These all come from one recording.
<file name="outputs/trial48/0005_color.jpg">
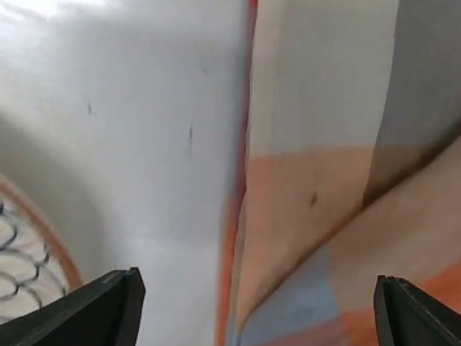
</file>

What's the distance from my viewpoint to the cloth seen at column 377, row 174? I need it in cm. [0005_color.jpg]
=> 25.2
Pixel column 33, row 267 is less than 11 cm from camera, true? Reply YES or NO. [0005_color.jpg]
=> NO
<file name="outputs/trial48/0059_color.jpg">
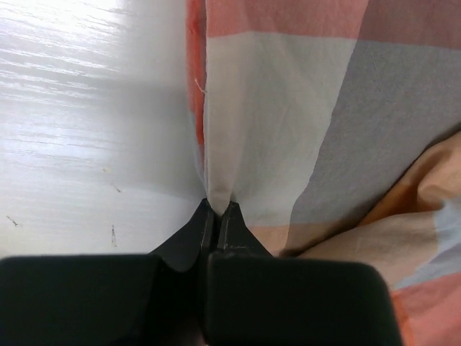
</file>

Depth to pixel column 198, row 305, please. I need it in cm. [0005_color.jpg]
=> 26.7
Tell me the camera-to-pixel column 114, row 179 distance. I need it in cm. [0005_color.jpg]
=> 23.8
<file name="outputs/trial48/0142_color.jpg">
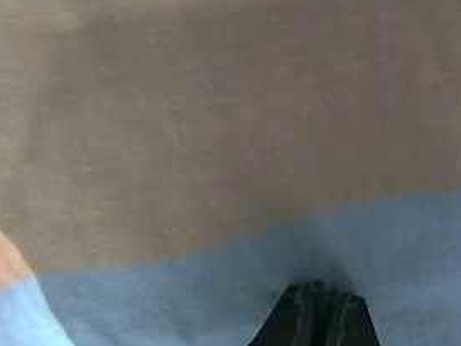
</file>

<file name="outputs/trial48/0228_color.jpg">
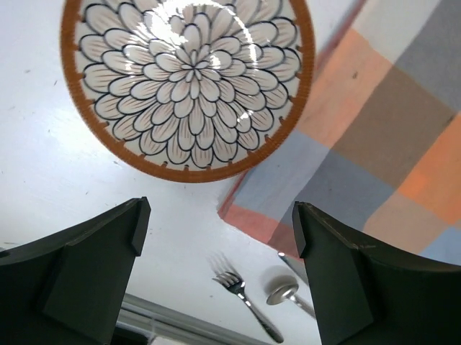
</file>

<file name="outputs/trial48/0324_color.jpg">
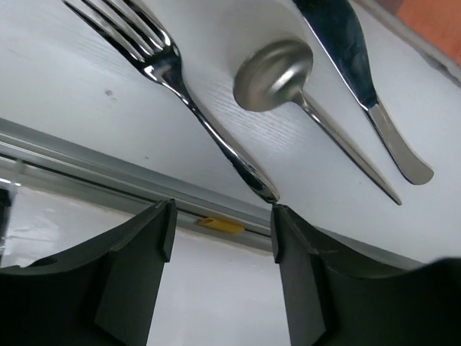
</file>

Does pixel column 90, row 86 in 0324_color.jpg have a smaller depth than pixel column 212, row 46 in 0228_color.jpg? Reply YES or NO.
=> YES
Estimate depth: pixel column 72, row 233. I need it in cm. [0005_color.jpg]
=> 24.5
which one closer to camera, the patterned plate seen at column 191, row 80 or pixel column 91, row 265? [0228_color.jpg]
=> pixel column 91, row 265
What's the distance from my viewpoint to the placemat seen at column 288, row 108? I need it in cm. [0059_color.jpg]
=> 12.6
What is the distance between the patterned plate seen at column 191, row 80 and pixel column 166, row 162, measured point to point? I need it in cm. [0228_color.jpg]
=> 8.0
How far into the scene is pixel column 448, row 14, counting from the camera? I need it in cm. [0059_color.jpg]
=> 11.5
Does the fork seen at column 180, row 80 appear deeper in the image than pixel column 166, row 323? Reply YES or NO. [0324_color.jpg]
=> NO
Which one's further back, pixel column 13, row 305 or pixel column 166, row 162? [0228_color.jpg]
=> pixel column 166, row 162
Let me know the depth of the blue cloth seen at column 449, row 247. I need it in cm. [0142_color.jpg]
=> 12.9
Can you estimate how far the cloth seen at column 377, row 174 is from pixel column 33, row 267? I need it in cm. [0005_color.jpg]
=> 17.0
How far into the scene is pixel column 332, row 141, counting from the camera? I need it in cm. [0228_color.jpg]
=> 30.2
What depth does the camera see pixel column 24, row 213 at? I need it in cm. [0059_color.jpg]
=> 13.2
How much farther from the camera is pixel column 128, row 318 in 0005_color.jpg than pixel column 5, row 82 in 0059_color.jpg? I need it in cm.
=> 4.6
